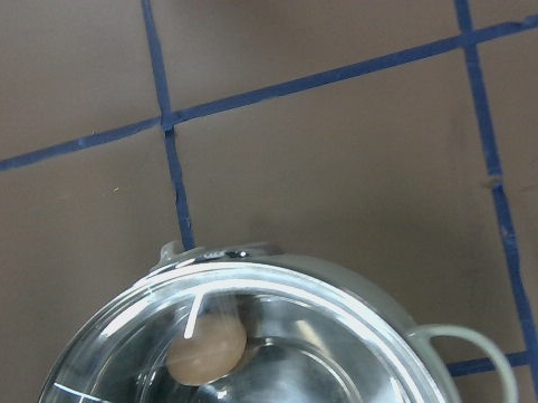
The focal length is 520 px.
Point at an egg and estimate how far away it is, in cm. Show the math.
Position in the image: (201, 357)
Edges: (173, 378), (240, 323)
Span in the image = √((240 - 173)² + (378 - 323)²) = 87 px
Physical span ≈ 6.0 cm
Depth = focal length × physical span / span in the image = 520 × 6.0 / 87 = 35.9 cm
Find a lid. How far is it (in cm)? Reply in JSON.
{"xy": [258, 357], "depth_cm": 36.2}
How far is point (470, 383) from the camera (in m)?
0.380
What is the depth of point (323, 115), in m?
0.401
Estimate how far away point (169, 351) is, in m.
0.351
